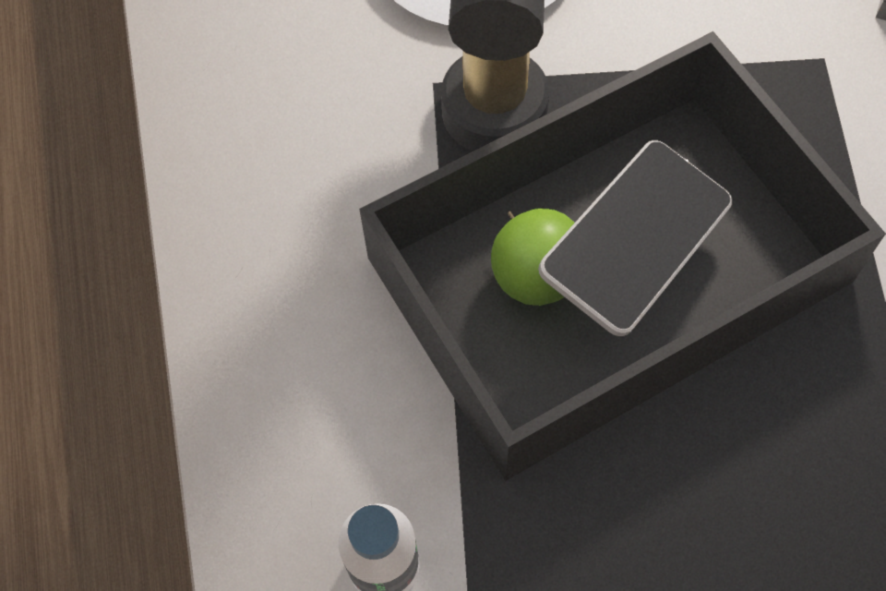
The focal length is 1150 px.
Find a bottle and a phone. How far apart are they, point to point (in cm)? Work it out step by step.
Bottle: pixel (379, 549), depth ≈ 67.4 cm
Phone: pixel (635, 237), depth ≈ 79.5 cm
Offset across the image ≈ 25.5 cm
Depth offset = 79.5 − 67.4 = 12.1 cm
Total distance = √(offset across the image² + depth offset²) = √(25.5² + 12.1²) = 28.2 cm
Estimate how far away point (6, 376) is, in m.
0.806
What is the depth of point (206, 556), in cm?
77.2
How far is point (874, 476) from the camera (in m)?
0.785
